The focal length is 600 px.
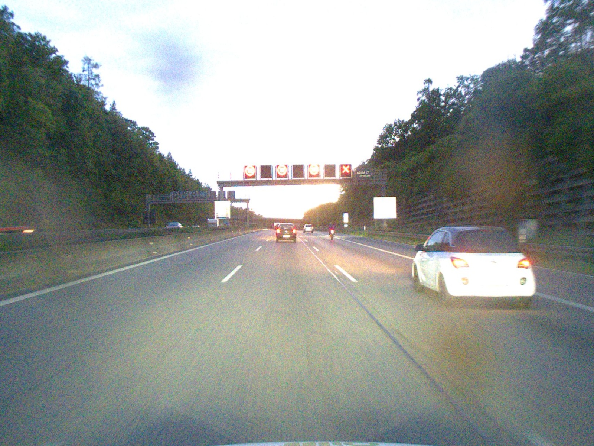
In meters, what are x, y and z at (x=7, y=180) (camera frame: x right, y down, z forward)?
(-34.70, -4.88, 72.14)

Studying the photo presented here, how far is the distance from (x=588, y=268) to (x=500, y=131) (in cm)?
2534

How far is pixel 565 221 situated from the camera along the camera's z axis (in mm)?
30831

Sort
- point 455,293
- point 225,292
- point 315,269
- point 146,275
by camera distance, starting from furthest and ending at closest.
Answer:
point 315,269, point 146,275, point 225,292, point 455,293

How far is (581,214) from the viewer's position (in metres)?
29.2

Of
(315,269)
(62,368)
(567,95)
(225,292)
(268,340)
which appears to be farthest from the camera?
(567,95)

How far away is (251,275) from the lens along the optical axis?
17.6 metres

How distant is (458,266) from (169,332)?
4933 mm

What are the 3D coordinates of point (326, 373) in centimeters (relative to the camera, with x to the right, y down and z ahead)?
(30, 149, 625)

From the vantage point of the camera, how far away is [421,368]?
6467mm

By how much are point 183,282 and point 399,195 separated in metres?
64.8

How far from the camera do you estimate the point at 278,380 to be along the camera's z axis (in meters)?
5.98

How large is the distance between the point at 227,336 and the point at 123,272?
11239mm

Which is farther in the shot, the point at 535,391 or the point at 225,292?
the point at 225,292

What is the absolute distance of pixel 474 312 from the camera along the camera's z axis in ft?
32.4

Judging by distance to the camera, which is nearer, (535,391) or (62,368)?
(535,391)

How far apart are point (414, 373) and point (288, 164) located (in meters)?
65.5

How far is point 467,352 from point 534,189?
30.5 m

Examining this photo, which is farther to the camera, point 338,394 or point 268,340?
point 268,340

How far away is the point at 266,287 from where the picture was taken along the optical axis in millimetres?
14406

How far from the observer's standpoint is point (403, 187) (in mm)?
76609

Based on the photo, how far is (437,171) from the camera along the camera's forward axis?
6042cm

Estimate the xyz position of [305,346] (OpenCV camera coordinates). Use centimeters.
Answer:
(11, 148, 757)
